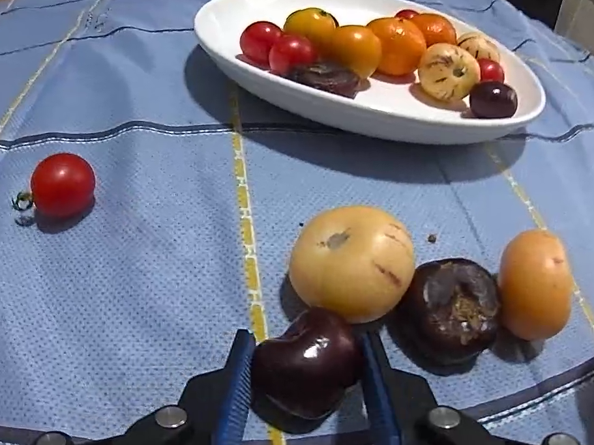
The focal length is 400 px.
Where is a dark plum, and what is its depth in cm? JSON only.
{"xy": [304, 365], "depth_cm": 10.6}
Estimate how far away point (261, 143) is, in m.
0.204
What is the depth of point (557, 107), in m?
0.290
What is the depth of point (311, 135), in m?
0.214
